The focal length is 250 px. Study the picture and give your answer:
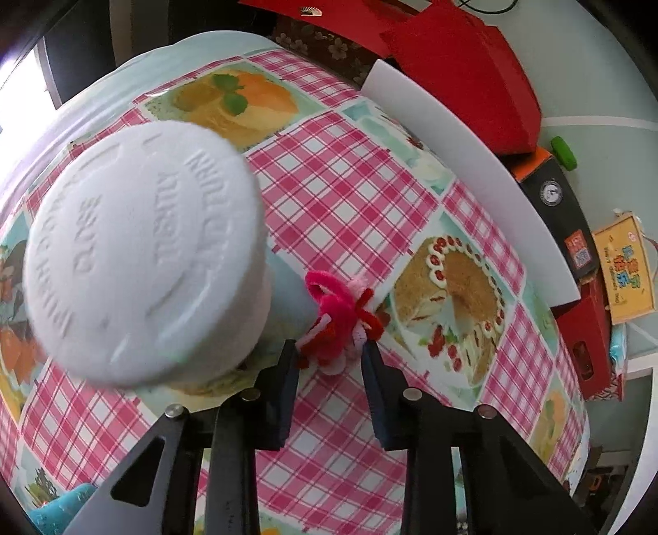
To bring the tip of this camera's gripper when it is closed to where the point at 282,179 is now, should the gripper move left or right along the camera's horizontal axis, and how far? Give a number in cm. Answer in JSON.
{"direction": "left", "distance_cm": 2.9}

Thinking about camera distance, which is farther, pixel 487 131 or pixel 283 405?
pixel 487 131

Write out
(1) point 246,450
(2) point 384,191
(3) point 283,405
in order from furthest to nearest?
(2) point 384,191
(3) point 283,405
(1) point 246,450

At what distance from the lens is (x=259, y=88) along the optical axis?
0.164m

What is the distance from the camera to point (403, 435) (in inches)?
2.52

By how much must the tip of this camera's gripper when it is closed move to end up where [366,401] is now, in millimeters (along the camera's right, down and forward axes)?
(22, 33, 2)

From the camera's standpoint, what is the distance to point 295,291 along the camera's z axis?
0.138 metres

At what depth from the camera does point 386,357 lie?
14.4cm

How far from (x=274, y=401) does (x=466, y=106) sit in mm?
305

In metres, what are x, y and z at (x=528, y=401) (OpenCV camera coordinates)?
(0.204, 0.120, 0.174)

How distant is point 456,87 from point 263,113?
0.668 ft

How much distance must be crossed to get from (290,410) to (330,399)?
0.052 meters

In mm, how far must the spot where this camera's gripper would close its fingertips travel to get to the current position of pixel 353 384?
27

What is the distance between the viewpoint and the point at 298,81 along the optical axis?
180mm

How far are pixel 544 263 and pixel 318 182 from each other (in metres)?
0.293

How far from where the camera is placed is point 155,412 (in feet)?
0.313

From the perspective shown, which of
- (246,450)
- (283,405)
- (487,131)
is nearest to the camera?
(246,450)

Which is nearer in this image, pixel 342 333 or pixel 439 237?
pixel 342 333

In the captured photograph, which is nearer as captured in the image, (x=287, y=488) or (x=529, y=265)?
(x=287, y=488)

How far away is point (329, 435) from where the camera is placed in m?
0.121

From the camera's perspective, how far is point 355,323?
0.396 ft

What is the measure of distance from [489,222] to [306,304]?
0.196 metres

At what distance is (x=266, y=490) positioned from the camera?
100 millimetres

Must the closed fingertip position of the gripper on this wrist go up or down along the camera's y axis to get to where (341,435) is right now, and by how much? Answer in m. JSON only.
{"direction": "down", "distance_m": 0.050}

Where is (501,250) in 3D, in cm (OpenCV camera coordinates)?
(16.8, -3.1, 20.1)

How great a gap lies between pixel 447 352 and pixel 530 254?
206 millimetres

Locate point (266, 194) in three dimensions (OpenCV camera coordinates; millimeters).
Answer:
(-37, -54, 145)
